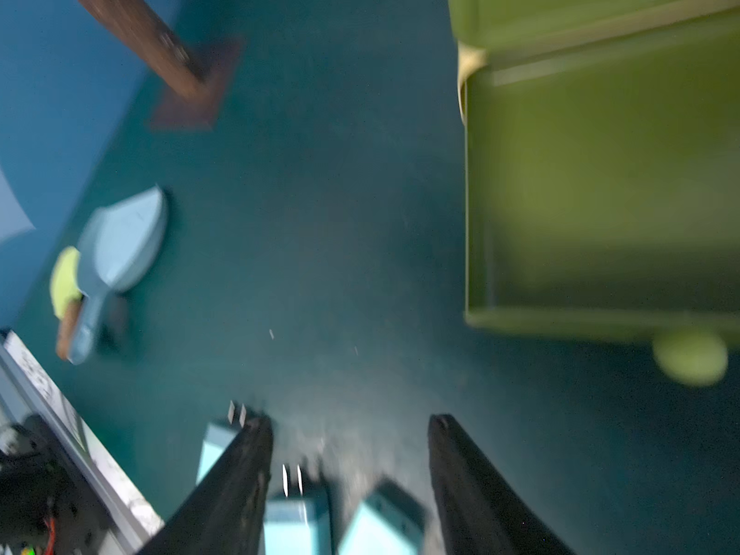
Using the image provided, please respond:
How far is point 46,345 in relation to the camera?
39.2 centimetres

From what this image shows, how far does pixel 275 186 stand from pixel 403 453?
0.27m

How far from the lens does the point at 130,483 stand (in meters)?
0.29

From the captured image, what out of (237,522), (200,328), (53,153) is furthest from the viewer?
(53,153)

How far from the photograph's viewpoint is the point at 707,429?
188 millimetres

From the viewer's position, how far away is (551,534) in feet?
0.20

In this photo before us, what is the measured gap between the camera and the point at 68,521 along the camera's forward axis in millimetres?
294

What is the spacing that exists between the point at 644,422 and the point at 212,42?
0.64 meters

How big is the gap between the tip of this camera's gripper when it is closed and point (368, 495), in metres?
0.16

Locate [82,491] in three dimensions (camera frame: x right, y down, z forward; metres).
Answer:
(-0.300, 0.208, 0.299)

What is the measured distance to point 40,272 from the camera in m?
0.47

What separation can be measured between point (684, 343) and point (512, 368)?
8.3 centimetres

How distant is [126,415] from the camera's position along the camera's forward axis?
0.31 m

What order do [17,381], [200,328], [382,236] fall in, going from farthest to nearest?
[17,381] > [200,328] > [382,236]

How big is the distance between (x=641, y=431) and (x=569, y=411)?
0.03 meters

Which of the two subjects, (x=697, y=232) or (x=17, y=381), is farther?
(x=17, y=381)

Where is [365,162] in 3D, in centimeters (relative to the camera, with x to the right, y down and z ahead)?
(-0.6, -10.7, 30.8)

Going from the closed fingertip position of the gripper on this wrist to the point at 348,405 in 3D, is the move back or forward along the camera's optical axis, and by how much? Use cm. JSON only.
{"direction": "forward", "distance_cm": 15.3}

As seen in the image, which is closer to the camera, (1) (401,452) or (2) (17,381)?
(1) (401,452)

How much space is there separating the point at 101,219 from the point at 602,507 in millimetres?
606

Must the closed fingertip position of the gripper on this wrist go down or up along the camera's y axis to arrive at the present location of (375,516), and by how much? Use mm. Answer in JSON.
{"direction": "down", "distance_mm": 101}

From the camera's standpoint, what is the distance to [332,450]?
243 mm

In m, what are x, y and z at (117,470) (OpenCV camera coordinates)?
(-0.259, 0.184, 0.297)

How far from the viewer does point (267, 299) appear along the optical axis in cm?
30.0

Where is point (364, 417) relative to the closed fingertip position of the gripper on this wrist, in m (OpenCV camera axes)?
(-0.001, 0.052, 0.147)

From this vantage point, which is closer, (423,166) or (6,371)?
(423,166)

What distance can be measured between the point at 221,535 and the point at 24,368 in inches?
22.29
